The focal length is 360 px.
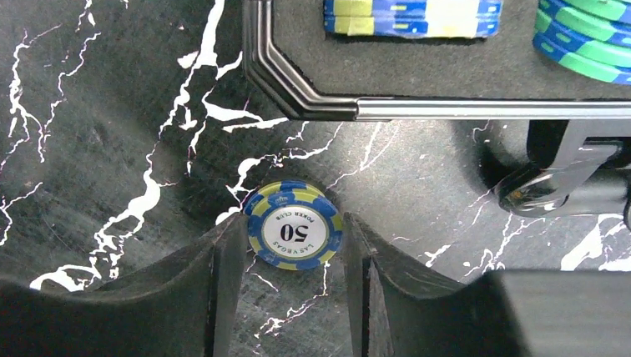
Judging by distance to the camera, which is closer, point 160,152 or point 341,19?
point 341,19

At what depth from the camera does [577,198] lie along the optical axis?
0.15 metres

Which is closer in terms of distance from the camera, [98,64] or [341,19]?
[341,19]

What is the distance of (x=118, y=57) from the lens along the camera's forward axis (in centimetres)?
12.3

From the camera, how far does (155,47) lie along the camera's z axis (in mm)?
123

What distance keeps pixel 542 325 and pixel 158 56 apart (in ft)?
0.43

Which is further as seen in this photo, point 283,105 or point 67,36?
point 67,36

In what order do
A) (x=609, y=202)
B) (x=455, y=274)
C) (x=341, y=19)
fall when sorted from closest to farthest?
(x=341, y=19), (x=609, y=202), (x=455, y=274)

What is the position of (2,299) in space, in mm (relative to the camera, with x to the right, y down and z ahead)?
(-32, 12, 36)

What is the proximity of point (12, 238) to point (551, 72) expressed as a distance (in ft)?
0.65

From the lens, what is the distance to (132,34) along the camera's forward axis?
0.394 feet

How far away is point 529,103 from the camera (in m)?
0.09

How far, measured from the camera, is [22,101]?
124 millimetres

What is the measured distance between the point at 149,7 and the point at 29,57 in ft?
0.14

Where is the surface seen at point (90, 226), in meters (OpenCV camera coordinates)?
(-0.093, 0.020, 0.147)

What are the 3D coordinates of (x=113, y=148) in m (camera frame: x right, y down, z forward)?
(-0.076, -0.011, 0.135)

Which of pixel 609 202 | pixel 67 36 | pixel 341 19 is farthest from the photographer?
pixel 609 202

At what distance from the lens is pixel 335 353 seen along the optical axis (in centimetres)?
19.8

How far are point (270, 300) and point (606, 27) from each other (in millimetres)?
159

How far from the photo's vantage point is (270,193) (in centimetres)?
14.9

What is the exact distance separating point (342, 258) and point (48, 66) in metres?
0.14

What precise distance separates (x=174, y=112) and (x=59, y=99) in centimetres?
3.9

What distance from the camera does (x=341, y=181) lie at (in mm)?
155
